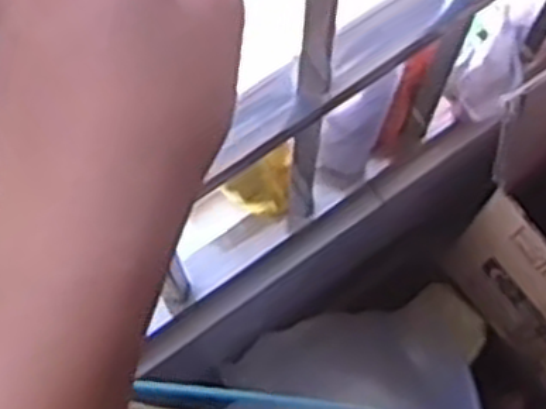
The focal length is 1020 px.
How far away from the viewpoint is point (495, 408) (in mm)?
1289

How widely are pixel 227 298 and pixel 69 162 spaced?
0.69 meters

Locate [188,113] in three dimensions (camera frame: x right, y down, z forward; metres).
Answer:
(-0.020, -0.022, 0.244)

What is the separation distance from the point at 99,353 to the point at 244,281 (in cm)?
68.7

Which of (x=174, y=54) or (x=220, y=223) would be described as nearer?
(x=174, y=54)

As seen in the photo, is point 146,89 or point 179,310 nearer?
point 146,89

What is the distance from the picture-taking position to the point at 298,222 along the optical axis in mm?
918

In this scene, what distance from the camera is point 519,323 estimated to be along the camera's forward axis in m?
1.05

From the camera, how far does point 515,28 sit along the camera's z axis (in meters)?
0.92

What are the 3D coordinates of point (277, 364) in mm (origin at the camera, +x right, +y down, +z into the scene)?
(5, 167, 1090)

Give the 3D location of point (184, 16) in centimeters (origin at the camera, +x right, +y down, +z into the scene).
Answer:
(-2.2, -4.6, 24.6)

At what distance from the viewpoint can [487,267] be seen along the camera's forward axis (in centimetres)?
104.3

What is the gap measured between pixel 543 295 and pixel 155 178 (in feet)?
2.55

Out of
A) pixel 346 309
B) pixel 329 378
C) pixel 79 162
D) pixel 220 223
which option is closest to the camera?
pixel 79 162

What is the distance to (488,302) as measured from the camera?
1.11 m

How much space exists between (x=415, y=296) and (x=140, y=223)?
100.4 cm

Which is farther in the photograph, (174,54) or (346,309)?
(346,309)

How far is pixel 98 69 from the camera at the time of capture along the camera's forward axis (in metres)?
0.24

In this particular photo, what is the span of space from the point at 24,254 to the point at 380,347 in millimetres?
903

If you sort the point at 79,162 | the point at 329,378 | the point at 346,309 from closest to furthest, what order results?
the point at 79,162 → the point at 329,378 → the point at 346,309

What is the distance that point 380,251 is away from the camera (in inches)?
47.47

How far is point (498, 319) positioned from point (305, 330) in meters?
0.21

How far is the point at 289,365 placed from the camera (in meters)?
1.09
